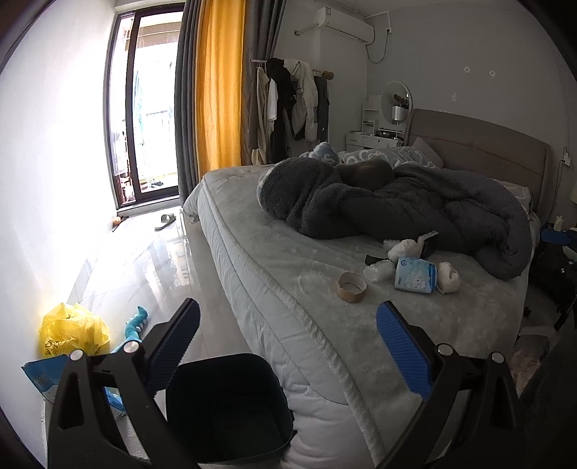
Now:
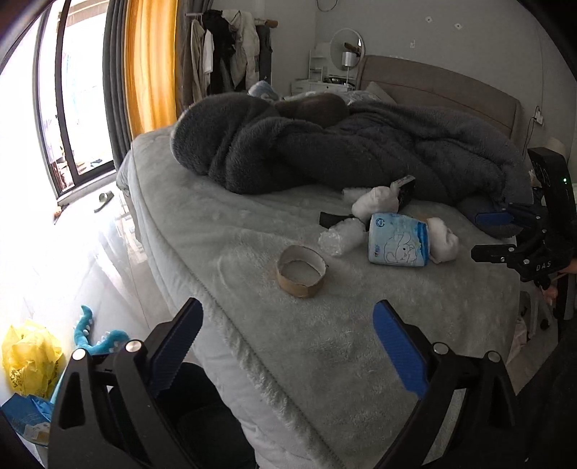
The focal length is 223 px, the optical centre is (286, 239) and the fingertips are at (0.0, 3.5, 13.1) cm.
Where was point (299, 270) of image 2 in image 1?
[350, 287]
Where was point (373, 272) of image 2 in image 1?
[396, 293]
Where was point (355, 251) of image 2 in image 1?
[386, 281]
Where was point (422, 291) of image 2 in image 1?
[427, 307]
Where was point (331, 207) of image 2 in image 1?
[374, 252]
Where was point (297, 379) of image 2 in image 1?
[344, 343]
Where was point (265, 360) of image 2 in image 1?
[326, 332]
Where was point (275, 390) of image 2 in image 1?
[330, 349]
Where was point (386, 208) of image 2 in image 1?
[410, 254]
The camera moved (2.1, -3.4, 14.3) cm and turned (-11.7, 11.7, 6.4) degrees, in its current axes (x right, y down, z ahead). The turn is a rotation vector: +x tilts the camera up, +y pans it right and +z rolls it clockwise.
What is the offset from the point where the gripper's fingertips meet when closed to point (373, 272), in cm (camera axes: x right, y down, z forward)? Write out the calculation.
In image 1: (396, 293)
Lens distortion: too large to triangulate
Estimated depth ≈ 22.4 cm
Right of the camera ≈ 9.3 cm
Down from the camera ≈ 3.5 cm
Offset = (right, down, depth) − fingertips = (9.3, 3.5, 22.4) − (0.0, 3.5, 13.1) = (9.3, 0.0, 9.3) cm
Between the fingers? no
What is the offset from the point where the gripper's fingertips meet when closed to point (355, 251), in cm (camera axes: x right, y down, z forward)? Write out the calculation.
In image 1: (386, 281)
Lens distortion: too large to triangulate
Estimated depth ≈ 25.1 cm
Right of the camera ≈ 8.0 cm
Down from the camera ≈ 1.5 cm
Offset = (right, down, depth) − fingertips = (8.0, 1.5, 25.1) − (0.0, 3.5, 13.1) = (8.0, -2.0, 12.0) cm
Between the fingers? no
